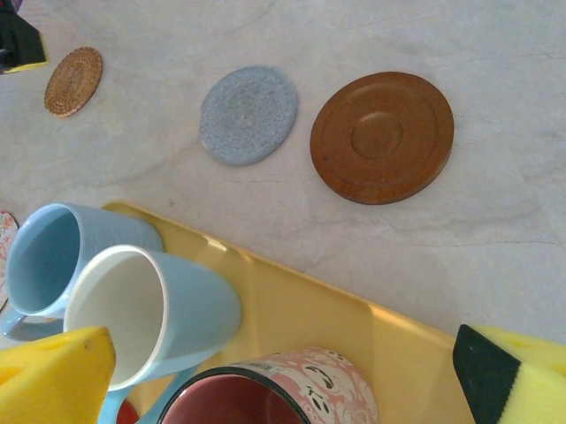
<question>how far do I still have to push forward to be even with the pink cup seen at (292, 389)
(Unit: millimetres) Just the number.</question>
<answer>29</answer>
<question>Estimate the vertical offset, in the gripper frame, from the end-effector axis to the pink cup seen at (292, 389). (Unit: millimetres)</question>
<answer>57 down</answer>
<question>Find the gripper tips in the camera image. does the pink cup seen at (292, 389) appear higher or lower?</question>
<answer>Lower</answer>
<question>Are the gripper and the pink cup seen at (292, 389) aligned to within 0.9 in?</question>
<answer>No</answer>
